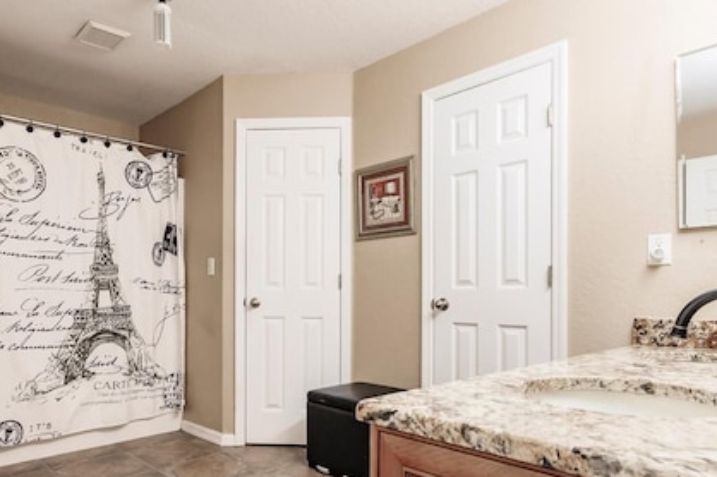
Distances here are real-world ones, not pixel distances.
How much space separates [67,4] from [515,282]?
2526mm

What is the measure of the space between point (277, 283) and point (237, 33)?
4.77ft

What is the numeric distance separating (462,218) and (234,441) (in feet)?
6.35

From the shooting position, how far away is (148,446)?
2.88 meters

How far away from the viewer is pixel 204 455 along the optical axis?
2.75 meters

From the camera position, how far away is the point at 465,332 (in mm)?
2540

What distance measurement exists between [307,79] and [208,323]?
1.72 metres

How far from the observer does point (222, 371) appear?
9.97 ft

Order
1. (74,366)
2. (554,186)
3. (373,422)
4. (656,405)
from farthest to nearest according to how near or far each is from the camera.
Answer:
(74,366)
(554,186)
(656,405)
(373,422)

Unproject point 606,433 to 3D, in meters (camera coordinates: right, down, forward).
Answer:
(0.29, 0.24, 0.61)

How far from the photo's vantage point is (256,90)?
3.23 m

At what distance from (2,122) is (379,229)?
221cm

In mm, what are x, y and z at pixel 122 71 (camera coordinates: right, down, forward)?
(-1510, -1057, 3084)

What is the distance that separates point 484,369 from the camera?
2446 mm

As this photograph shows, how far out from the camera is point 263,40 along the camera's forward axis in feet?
9.25

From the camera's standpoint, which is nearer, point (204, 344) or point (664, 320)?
point (664, 320)

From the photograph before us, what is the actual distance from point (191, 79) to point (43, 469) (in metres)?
2.54

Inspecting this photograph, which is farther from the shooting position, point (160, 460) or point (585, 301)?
point (160, 460)

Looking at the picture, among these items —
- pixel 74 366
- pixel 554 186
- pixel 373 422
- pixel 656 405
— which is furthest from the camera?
pixel 74 366

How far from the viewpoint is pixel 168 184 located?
339 cm

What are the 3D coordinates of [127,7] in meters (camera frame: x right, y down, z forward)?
(-1.15, -1.13, 2.42)

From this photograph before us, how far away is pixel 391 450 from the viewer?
71cm
